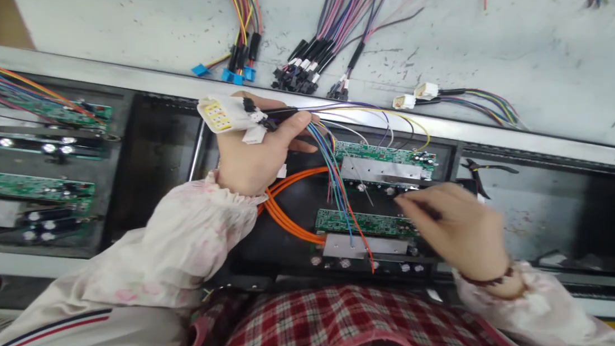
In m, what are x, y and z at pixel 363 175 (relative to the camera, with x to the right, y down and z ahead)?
(0.074, 0.004, 0.222)

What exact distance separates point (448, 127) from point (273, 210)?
0.320 meters

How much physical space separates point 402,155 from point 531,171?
0.388 meters

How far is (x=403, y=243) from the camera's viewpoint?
21.3 centimetres

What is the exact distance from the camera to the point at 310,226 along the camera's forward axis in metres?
0.255

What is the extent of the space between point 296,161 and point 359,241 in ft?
0.563

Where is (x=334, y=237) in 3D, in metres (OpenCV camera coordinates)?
(0.036, 0.112, 0.221)

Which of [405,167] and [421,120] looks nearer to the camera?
[405,167]

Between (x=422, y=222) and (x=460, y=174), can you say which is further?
(x=460, y=174)

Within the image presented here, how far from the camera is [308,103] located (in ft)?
0.782

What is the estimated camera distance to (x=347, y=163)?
0.224m

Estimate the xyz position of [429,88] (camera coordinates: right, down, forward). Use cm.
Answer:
(18.4, -16.9, 24.8)

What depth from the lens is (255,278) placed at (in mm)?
214

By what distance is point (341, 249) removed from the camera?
0.720ft

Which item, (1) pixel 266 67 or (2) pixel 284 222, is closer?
(2) pixel 284 222

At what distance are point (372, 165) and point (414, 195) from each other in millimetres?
72

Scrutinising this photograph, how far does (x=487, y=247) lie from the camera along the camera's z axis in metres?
0.128

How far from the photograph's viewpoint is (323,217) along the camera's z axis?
25.3cm

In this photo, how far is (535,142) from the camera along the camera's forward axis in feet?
0.788

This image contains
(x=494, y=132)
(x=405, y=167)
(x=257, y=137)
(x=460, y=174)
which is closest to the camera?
(x=257, y=137)

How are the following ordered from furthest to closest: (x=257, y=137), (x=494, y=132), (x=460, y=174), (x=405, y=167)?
1. (x=460, y=174)
2. (x=494, y=132)
3. (x=405, y=167)
4. (x=257, y=137)

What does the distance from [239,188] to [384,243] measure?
0.201m

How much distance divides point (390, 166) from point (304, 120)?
0.433ft
